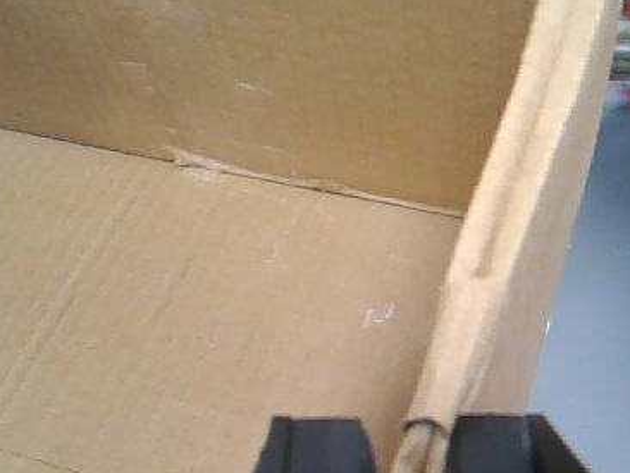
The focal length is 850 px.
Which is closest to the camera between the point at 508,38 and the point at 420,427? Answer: point at 420,427
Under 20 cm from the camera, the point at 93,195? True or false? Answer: false
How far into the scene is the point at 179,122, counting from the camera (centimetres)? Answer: 37
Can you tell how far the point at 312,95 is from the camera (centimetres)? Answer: 32
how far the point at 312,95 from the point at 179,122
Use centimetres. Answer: 7
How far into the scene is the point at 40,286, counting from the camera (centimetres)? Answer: 36
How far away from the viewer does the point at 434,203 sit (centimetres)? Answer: 35
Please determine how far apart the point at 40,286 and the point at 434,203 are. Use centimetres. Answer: 16
